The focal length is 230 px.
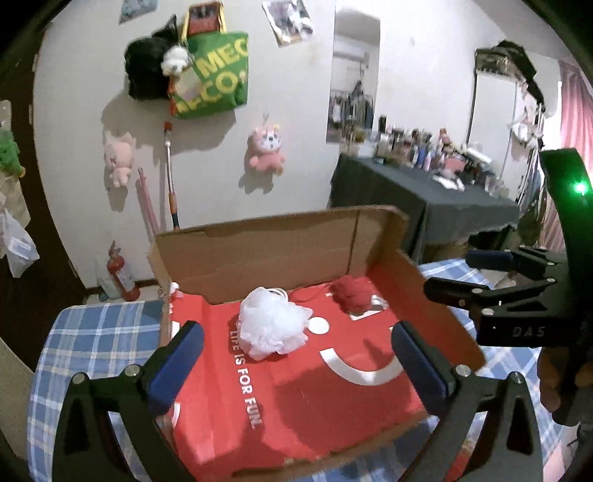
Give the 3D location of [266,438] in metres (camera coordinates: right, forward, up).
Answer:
(-0.033, 0.188, -0.196)

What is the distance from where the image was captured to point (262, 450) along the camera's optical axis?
175mm

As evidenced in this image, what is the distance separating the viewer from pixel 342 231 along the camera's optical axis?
334mm

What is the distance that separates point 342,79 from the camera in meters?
0.92

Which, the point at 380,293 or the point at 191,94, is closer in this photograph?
the point at 380,293

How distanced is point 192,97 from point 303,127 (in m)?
0.59

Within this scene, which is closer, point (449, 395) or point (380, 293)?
point (449, 395)

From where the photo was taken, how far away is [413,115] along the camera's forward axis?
113.2cm

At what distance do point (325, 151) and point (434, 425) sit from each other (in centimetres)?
125.9

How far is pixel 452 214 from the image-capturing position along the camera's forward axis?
750mm

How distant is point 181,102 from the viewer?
2.170 ft

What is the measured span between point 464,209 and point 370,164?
1.638 feet

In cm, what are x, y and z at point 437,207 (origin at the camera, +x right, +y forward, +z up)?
(50.6, 69.7, 18.1)

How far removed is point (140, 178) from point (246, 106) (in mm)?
631

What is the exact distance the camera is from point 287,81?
2.851 ft

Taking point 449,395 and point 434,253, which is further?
point 434,253

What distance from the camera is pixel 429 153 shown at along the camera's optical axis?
3.595 feet

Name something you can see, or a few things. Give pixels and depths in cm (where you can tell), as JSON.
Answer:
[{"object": "dark-clothed desk", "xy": [418, 193], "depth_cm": 74.9}, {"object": "pink curtain", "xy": [578, 122]}, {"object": "clothes rack", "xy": [536, 133]}, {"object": "red-lined cardboard box", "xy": [259, 241], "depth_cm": 29.8}, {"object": "green tote bag", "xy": [215, 72], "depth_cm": 61.2}]
